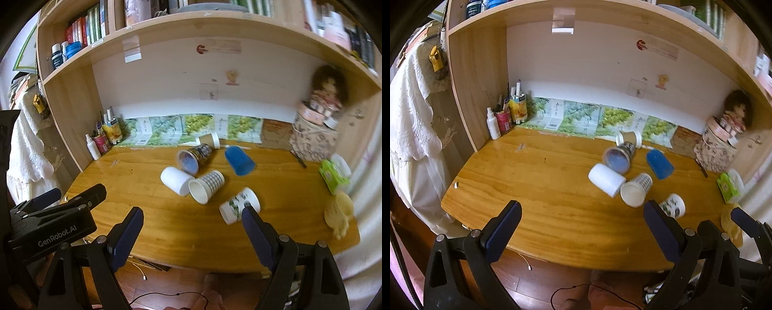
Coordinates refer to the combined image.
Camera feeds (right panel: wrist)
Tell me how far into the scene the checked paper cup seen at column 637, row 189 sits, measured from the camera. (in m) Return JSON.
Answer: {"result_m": 0.336}
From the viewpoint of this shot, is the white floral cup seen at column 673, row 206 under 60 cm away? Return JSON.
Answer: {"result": true}
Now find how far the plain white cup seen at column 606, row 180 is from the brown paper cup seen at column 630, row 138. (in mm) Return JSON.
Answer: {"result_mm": 215}
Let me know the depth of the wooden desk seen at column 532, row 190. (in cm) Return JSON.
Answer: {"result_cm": 37.6}
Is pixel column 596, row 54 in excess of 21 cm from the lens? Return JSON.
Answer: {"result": true}
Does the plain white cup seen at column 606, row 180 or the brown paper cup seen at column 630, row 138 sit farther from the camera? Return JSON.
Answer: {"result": "brown paper cup"}
